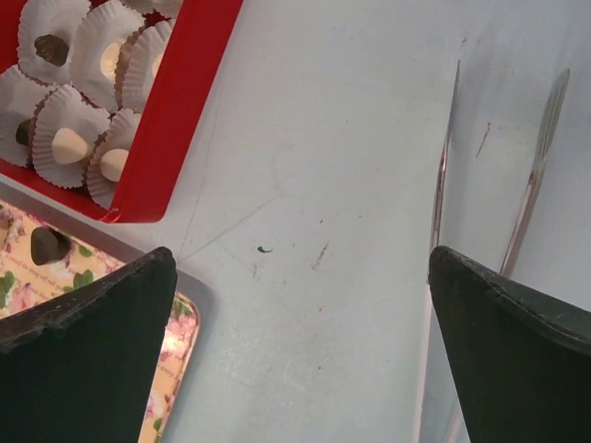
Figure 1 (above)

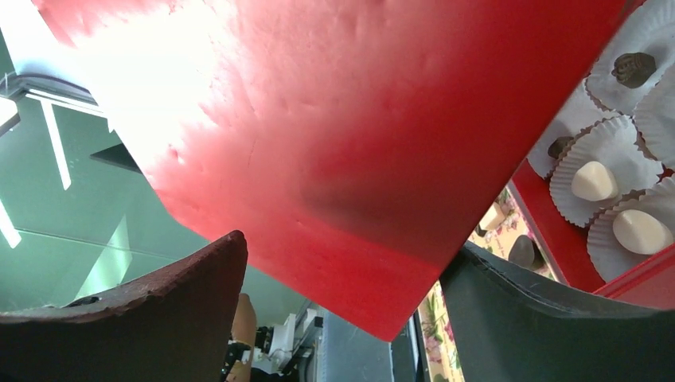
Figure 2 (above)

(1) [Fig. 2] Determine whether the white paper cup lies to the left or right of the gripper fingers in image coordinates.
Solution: right
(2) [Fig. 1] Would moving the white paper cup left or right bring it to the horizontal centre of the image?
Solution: right
